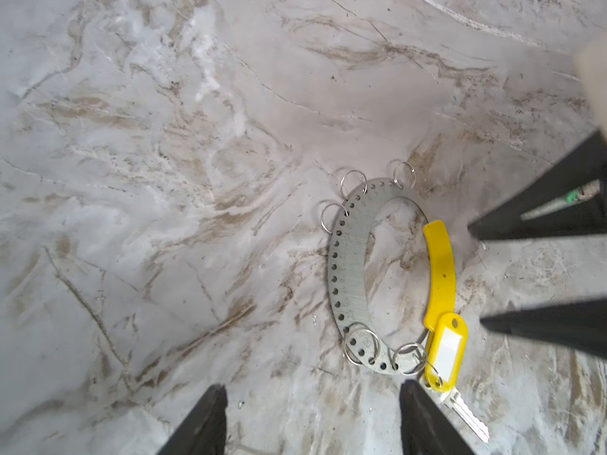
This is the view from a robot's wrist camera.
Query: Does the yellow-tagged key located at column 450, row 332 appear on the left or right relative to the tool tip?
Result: Right.
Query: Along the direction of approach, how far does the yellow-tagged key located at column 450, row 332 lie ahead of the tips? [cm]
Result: 9.8 cm.
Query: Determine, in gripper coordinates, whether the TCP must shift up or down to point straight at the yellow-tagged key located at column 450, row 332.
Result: Down.
